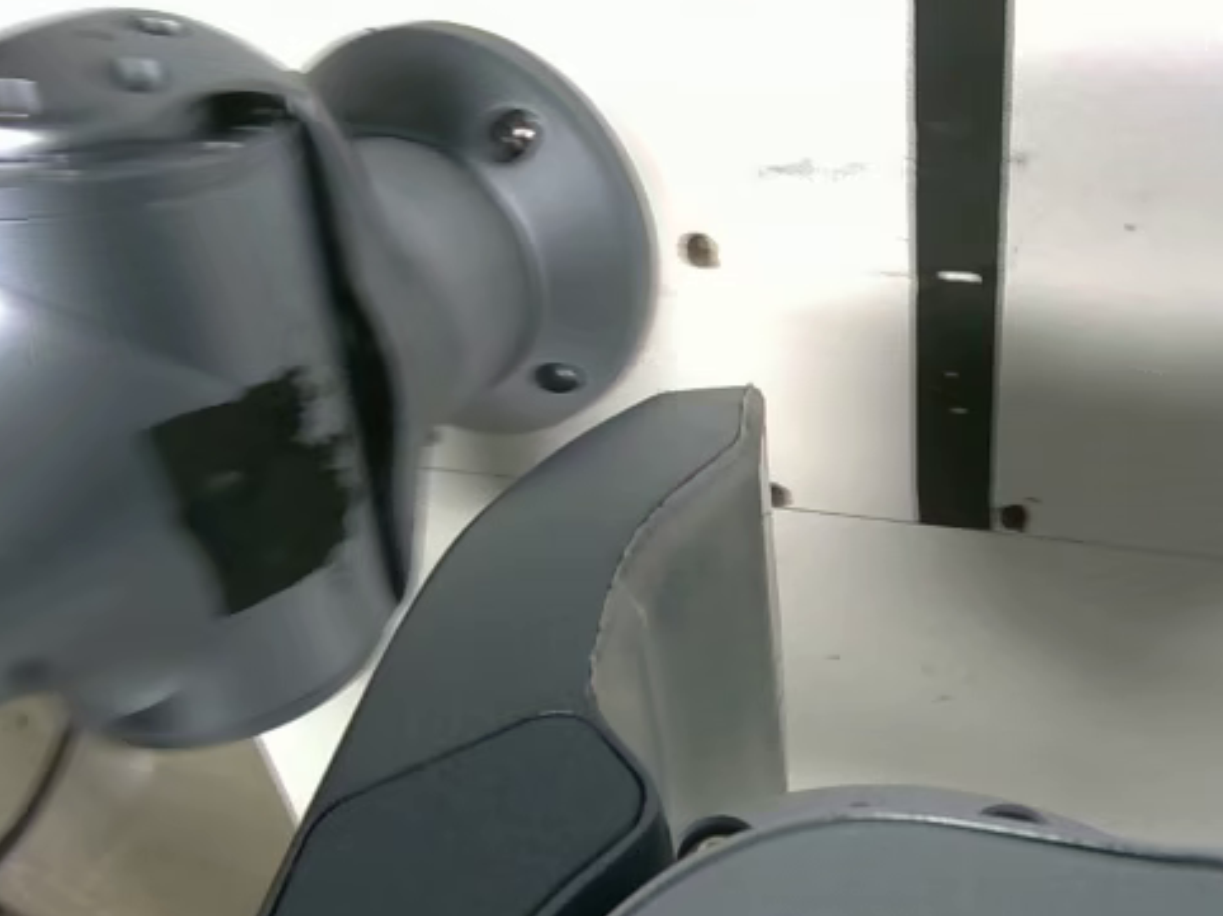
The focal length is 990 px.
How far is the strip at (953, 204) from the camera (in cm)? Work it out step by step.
Physical size ≈ 1.9 cm
Endpoints: (914, 204), (1003, 204)
Size in pixels = 1003 - 914 = 89 px
Distance from the camera = focal length × physical size / size in pixels = 990 × 1.9 / 89 = 21.1 cm
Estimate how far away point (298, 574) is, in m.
0.18
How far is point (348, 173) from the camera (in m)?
0.17
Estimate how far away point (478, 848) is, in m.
0.07
